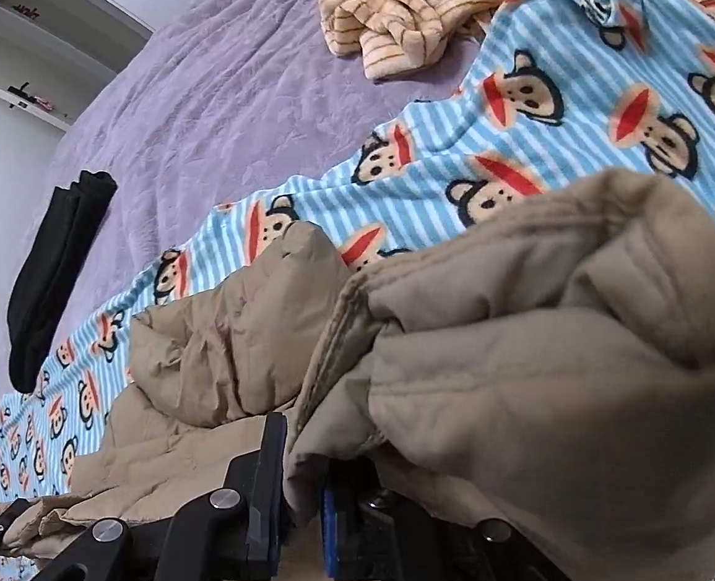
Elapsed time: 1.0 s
Estimate how far from the lens the blanket at x=586, y=112 is. I need it in cm.
23.5

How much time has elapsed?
The elapsed time is 1.0 s.

What's the depth of the spot at x=181, y=96 in this frame (cm)?
58.5

How far does the blanket at x=586, y=112 sit from the spot at x=19, y=331 (cm)?
92.1

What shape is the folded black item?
Long and narrow

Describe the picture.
A gripper holds part of a beige padded garment over a bed with a blue striped monkey-print cloth, a purple cover, a black folded item and a striped yellowish cloth.

Estimate the camera's range to the spot at x=421, y=167. I need it in cm.
29.5

